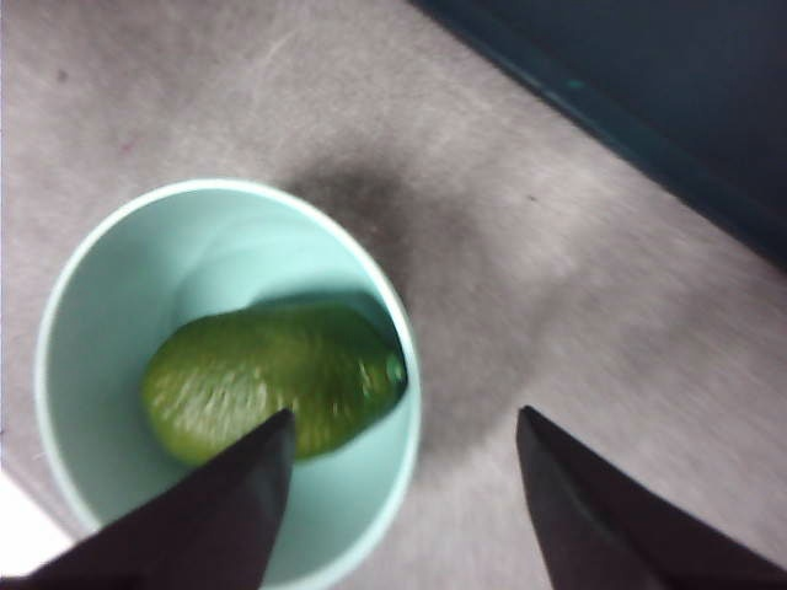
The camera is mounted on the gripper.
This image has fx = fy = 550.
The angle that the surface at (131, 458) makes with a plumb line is 21°.
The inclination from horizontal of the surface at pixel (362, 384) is 44°.
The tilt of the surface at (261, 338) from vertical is 50°.
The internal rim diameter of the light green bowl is 11.1cm.
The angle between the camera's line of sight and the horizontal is 75°.
